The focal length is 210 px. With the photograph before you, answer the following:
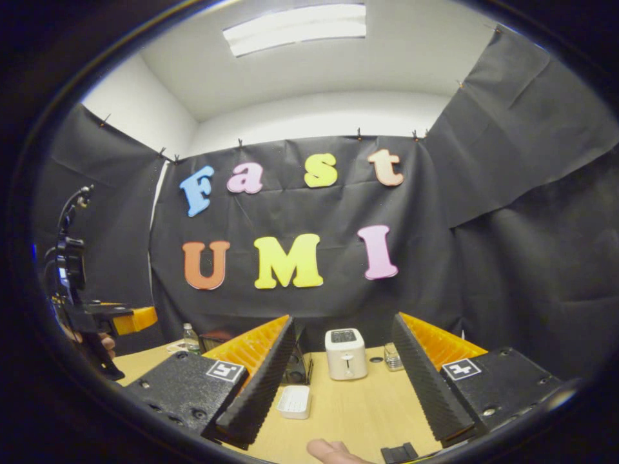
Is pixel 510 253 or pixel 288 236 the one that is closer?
pixel 510 253

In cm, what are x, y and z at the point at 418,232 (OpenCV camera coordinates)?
(57.6, -0.1, 100.0)

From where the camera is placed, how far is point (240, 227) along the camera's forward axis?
116.0cm

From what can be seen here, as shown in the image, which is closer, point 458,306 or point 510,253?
point 510,253

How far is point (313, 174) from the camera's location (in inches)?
47.24

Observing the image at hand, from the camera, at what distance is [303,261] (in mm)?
1067

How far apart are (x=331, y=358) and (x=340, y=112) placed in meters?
2.08

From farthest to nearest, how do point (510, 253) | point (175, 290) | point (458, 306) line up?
point (175, 290), point (458, 306), point (510, 253)

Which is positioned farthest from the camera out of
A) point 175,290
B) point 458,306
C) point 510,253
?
point 175,290

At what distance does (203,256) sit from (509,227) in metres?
1.50

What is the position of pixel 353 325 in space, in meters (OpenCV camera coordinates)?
(0.204, 0.529, 0.918)

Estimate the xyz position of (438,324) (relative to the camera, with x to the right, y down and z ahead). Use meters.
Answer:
(0.650, 0.546, 0.816)

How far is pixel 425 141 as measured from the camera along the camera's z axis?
112.2 cm

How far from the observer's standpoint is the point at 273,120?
5.616 feet

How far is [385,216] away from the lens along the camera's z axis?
41.75 inches

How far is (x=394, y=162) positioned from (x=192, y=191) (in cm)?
130.5

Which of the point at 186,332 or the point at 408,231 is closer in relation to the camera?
the point at 186,332

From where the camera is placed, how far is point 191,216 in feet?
3.76

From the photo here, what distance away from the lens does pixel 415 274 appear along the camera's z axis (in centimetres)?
94.2

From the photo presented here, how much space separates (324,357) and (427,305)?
59.0 centimetres

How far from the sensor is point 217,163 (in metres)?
1.25

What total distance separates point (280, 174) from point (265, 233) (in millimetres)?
416

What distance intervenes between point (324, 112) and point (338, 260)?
159.2 cm
